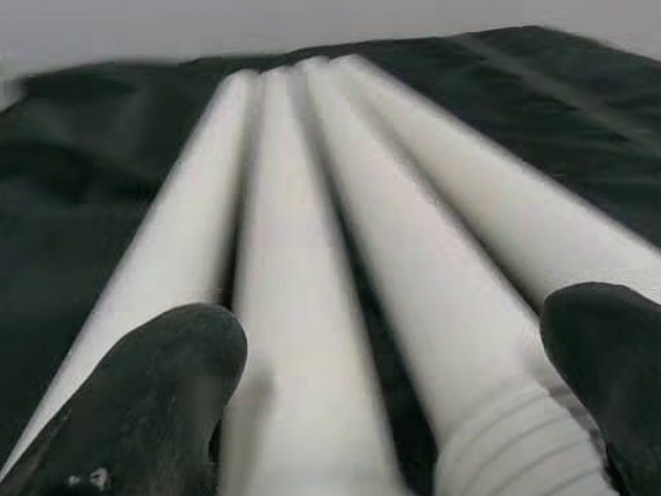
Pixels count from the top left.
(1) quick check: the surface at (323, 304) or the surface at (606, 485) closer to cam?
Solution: The surface at (606, 485) is nearer the lens.
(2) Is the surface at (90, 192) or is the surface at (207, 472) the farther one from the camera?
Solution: Looks like the surface at (90, 192).
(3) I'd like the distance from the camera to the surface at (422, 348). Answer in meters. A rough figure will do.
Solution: Its depth is about 0.14 m.
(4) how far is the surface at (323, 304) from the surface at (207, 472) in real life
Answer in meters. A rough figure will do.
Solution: approx 0.07 m
